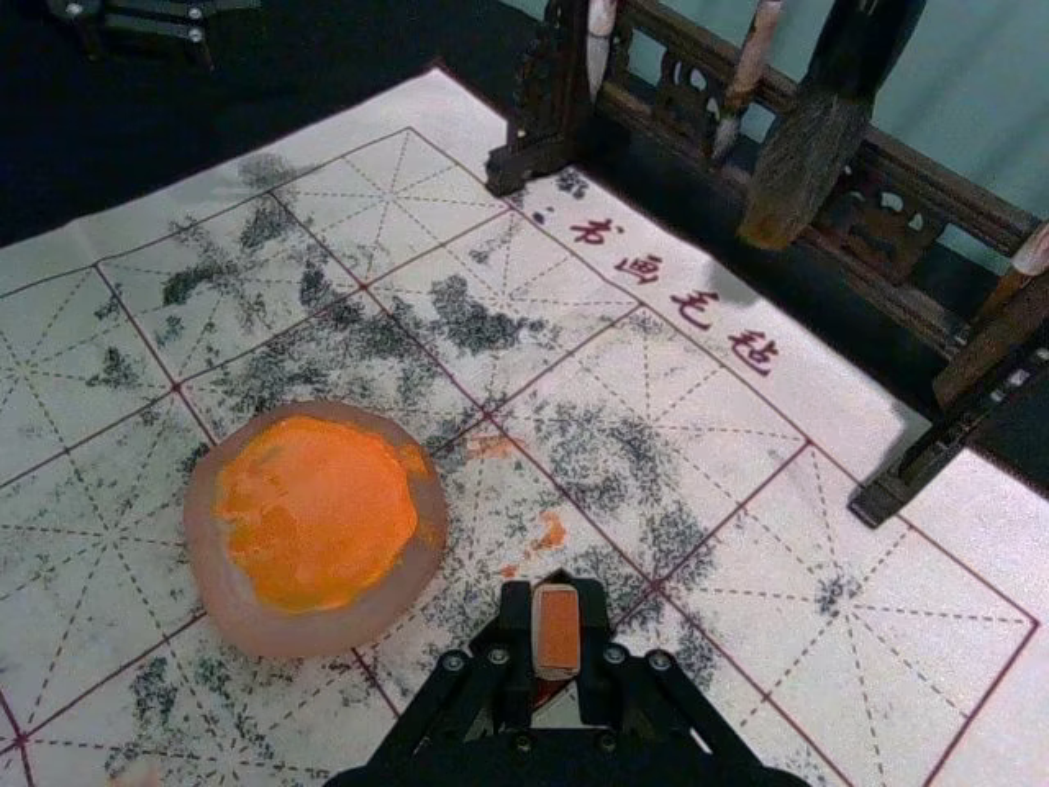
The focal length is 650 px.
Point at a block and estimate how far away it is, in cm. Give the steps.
Position in the image: (558, 630)
Edge pixels: (556, 584), (556, 681)
Span in the image = 681 - 584 = 97 px
Real span ~ 2.0 cm
Distance = focal length * real span / span in the image = 650 * 2.0 / 97 = 13.4 cm
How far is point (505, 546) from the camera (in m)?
0.248
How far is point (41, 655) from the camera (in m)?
0.223
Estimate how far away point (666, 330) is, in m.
0.309
